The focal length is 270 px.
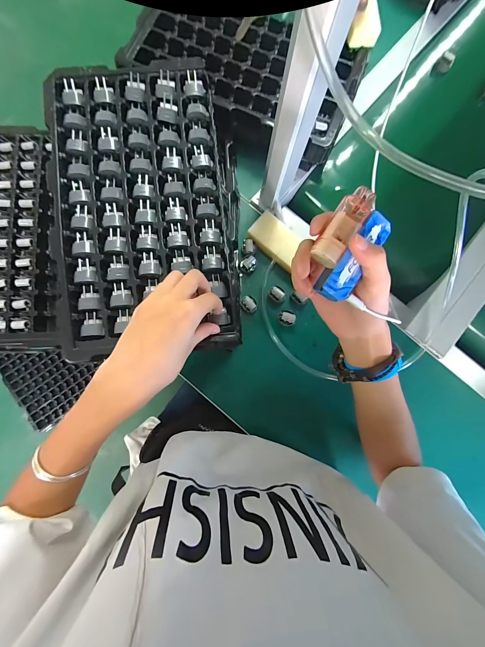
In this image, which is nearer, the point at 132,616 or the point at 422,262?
the point at 132,616

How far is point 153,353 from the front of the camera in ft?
0.734

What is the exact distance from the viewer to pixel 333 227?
0.732 ft

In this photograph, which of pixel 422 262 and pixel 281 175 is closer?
pixel 281 175

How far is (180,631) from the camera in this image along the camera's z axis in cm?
15.5

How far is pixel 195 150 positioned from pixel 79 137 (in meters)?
0.141

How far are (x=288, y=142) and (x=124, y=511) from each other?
439 mm

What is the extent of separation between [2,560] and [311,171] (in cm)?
60.6

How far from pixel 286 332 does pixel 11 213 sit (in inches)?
18.72

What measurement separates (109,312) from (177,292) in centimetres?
12.5

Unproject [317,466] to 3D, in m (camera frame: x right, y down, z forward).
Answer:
(0.107, 0.205, 0.379)

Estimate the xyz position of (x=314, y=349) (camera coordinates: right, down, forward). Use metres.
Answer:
(0.118, 0.043, 0.435)

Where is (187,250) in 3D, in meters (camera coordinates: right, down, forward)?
(-0.065, -0.087, 0.315)

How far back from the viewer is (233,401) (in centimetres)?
46.3

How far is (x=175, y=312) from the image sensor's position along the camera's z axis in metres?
0.230

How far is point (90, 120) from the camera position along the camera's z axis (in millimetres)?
321

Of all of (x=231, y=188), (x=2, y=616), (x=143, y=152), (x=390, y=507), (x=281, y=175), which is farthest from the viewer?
(x=231, y=188)

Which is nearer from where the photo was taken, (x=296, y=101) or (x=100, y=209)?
(x=296, y=101)

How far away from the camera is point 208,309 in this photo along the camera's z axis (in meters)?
0.267

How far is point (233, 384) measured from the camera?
46.4cm

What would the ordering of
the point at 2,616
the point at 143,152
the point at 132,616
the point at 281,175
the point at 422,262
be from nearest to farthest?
the point at 132,616 → the point at 2,616 → the point at 143,152 → the point at 281,175 → the point at 422,262

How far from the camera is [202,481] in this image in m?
0.285
